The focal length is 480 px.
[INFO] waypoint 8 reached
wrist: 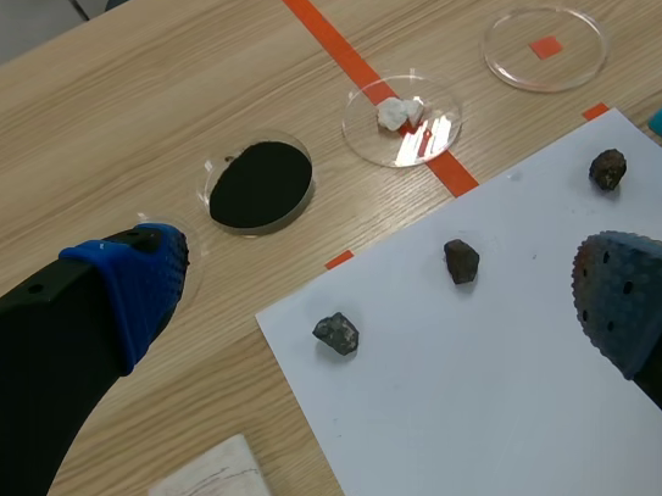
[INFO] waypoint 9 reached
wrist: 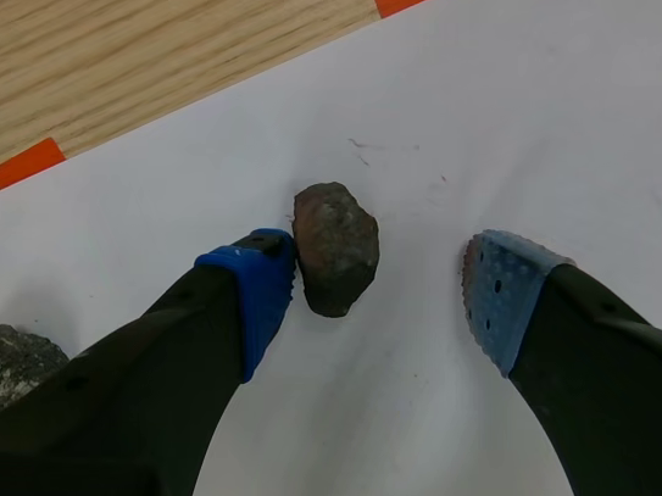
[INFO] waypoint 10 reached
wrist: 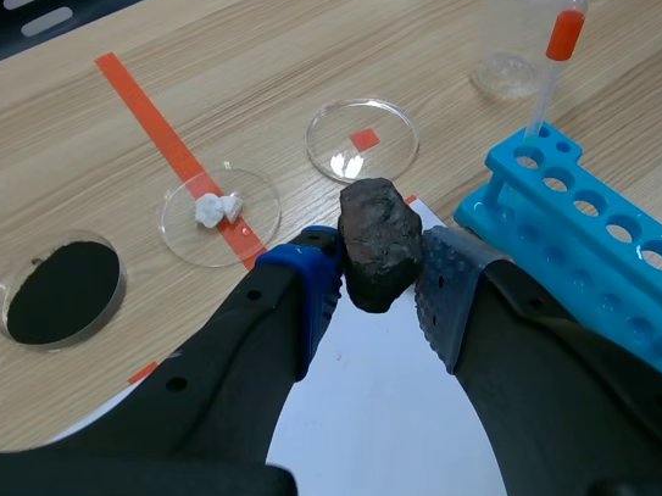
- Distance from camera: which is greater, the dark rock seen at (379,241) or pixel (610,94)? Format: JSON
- {"result": "pixel (610,94)"}
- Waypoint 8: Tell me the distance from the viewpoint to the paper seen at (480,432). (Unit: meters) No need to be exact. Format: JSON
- {"result_m": 0.26}
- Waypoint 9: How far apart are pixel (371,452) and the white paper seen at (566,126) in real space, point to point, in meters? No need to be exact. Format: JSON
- {"result_m": 0.10}
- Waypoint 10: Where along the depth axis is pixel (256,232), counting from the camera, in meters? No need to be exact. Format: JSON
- {"result_m": 0.35}
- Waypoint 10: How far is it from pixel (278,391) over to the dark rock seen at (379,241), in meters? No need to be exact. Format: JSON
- {"result_m": 0.05}
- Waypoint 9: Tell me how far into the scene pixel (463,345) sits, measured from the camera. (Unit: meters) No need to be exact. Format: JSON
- {"result_m": 0.12}
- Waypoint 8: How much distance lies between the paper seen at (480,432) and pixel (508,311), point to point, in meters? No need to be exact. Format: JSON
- {"result_m": 0.07}
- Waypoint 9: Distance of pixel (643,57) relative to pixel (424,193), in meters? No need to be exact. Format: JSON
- {"result_m": 0.06}
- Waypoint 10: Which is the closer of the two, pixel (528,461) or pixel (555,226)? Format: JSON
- {"result": "pixel (528,461)"}
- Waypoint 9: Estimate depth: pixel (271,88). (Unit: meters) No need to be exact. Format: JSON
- {"result_m": 0.11}
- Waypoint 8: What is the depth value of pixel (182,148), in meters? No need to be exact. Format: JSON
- {"result_m": 0.39}
